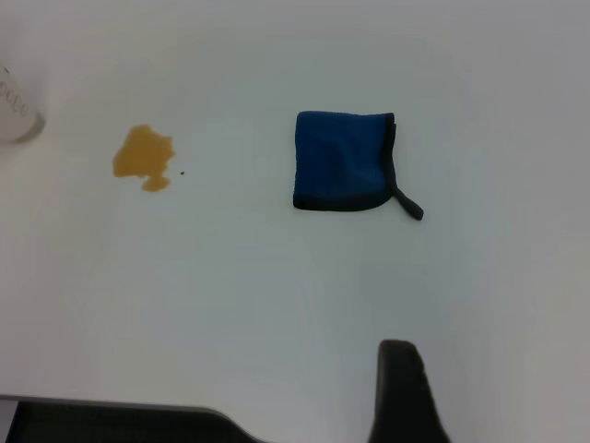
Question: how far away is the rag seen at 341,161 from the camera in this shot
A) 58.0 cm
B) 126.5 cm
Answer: A)

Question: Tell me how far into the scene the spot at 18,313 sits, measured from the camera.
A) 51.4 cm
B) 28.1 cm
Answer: A)

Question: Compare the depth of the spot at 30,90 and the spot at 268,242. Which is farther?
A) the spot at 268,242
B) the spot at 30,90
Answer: B)

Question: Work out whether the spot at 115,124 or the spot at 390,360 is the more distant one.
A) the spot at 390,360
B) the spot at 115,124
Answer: B)

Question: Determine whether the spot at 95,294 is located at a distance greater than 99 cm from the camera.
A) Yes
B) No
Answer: B)

